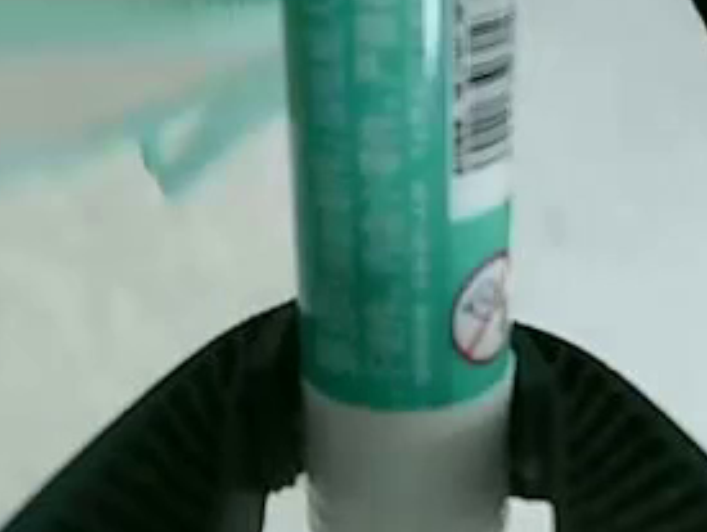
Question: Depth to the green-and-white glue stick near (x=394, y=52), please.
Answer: About 10.5 cm.

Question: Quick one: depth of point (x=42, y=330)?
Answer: Point (x=42, y=330) sits about 35.3 cm away.

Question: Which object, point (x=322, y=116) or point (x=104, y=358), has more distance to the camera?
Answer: Point (x=104, y=358) is deeper.

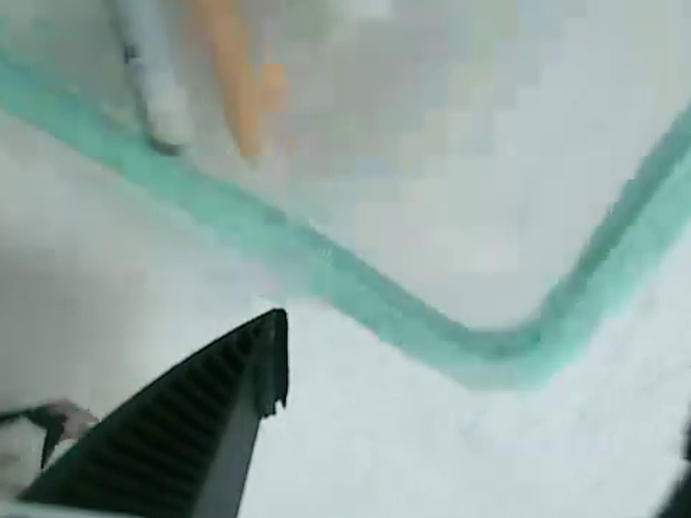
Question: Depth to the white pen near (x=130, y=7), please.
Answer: About 18.0 cm.

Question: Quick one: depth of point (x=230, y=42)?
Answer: Point (x=230, y=42) sits about 18.7 cm away.

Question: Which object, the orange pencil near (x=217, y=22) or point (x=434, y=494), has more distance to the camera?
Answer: Point (x=434, y=494) is deeper.

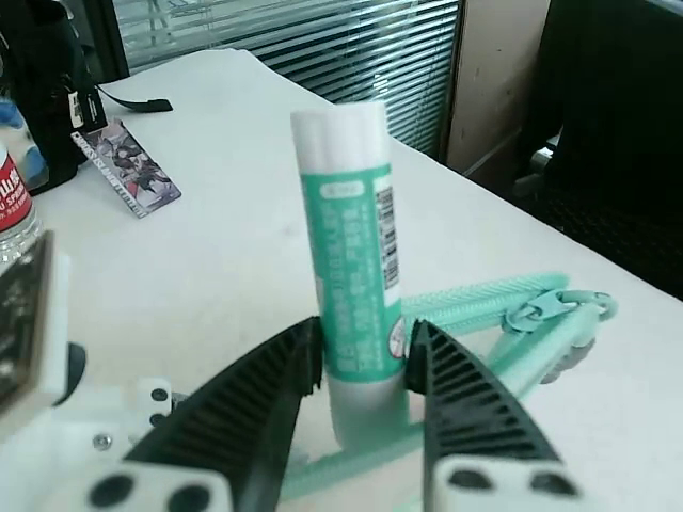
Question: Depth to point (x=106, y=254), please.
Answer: About 38.7 cm.

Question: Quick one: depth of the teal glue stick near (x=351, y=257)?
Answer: The teal glue stick near (x=351, y=257) sits about 12.0 cm away.

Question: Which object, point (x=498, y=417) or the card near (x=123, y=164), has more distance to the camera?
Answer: The card near (x=123, y=164) is deeper.

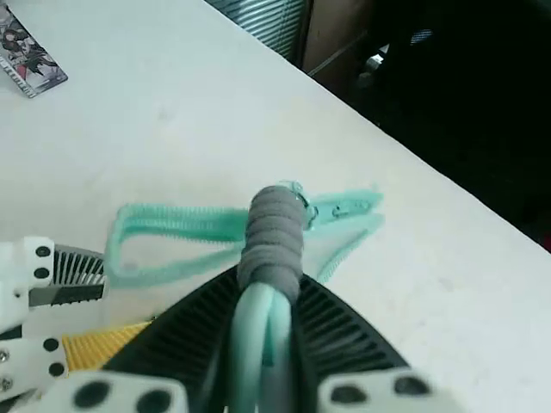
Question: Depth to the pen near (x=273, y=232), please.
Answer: About 12.1 cm.

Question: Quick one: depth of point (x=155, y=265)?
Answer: Point (x=155, y=265) sits about 35.4 cm away.

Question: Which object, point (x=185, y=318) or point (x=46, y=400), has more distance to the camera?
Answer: Point (x=185, y=318) is deeper.

